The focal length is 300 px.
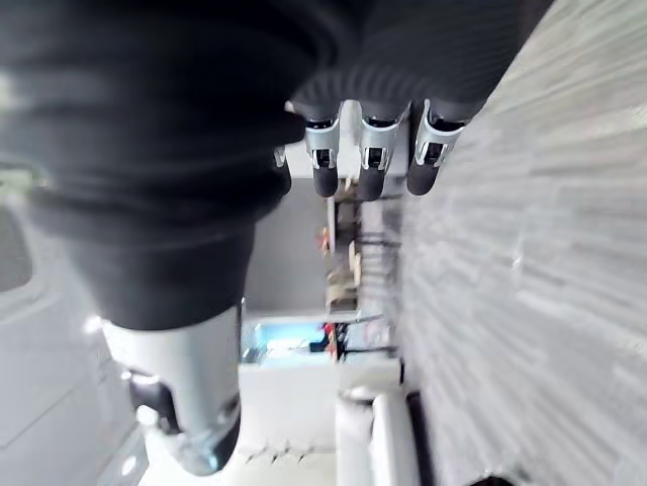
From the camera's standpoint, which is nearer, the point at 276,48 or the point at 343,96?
the point at 276,48

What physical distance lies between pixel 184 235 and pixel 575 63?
3.640 feet

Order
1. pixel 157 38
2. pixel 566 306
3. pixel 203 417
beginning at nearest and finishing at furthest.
pixel 157 38, pixel 203 417, pixel 566 306

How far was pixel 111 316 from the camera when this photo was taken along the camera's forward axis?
0.104 metres

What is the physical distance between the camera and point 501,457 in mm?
1125

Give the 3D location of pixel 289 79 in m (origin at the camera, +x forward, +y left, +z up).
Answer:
(0.062, 0.005, 0.036)

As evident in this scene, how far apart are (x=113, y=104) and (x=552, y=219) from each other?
111.5cm

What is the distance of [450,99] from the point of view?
0.281 feet

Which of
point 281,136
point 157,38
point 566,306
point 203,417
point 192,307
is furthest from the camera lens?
point 566,306

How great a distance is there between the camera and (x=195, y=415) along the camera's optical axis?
141mm

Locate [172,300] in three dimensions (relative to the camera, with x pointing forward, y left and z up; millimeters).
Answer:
(101, 47, -15)

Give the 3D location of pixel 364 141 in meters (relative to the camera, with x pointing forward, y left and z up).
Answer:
(0.135, -0.022, 0.051)

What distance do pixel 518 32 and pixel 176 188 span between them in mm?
79

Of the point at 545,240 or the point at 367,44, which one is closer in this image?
the point at 367,44

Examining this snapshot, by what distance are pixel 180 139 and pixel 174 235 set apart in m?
0.021

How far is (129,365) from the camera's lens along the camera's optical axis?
0.404 feet

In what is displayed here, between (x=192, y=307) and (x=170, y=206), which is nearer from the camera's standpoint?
(x=170, y=206)

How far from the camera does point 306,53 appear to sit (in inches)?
2.40

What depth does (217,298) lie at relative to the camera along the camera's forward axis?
0.112 m

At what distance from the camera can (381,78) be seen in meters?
0.074

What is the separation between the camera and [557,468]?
2.852 feet

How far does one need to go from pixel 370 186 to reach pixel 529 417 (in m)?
1.203

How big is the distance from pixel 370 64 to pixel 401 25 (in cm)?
1.1
